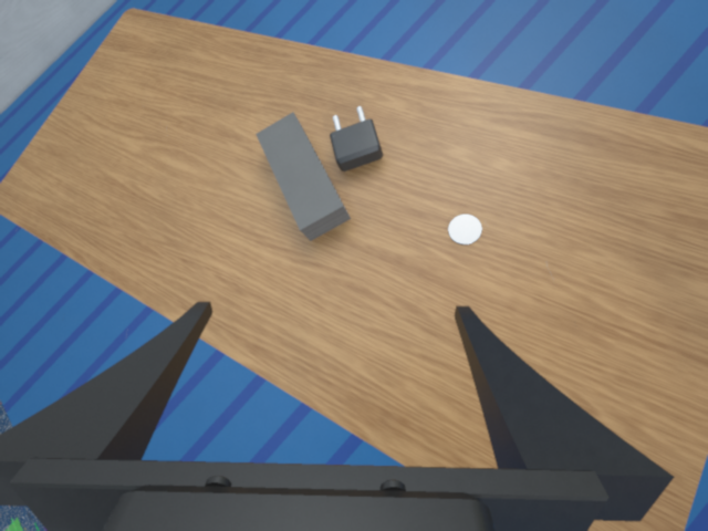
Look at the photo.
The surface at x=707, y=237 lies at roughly 20.5 centimeters from the camera.
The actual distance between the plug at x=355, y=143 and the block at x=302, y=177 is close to 4.4 centimeters.
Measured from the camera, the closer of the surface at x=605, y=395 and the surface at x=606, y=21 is the surface at x=605, y=395.
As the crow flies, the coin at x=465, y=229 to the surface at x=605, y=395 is 11.7 centimeters.
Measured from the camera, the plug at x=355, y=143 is 26.1 centimeters away.
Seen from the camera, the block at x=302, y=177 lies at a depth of 25.8 centimeters.
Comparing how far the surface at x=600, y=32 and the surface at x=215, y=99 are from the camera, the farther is the surface at x=215, y=99.
